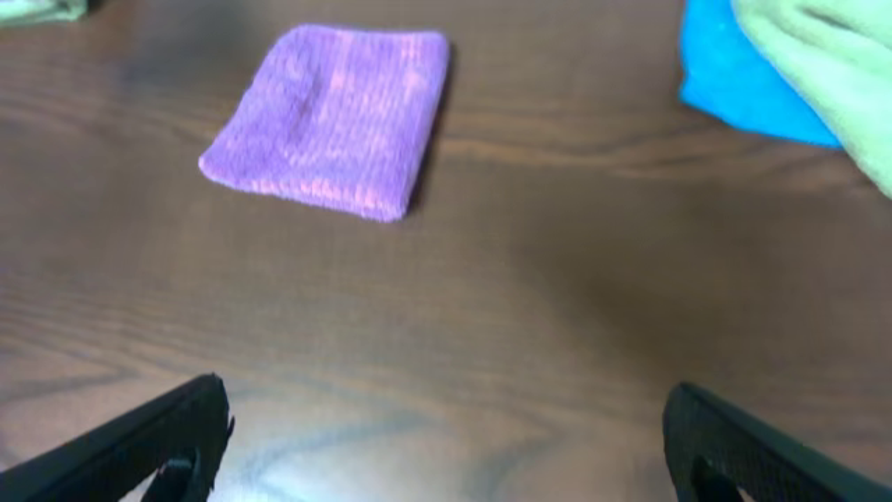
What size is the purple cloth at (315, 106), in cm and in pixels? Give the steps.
True span: about 14.3 cm
Endpoints: (247, 91), (430, 131)
Apparent span = sqrt((430 - 247)^2 + (131 - 91)^2) = 187 px
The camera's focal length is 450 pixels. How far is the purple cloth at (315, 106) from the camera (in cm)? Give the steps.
Distance from the camera = focal length * true span / apparent span = 450 * 14.3 / 187 = 34.4 cm
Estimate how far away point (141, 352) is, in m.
0.303
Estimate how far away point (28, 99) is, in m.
0.394
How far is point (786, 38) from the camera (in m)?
0.329
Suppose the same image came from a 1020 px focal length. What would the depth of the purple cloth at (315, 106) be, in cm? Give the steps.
Distance from the camera = focal length * true span / apparent span = 1020 * 14.3 / 187 = 78.0 cm
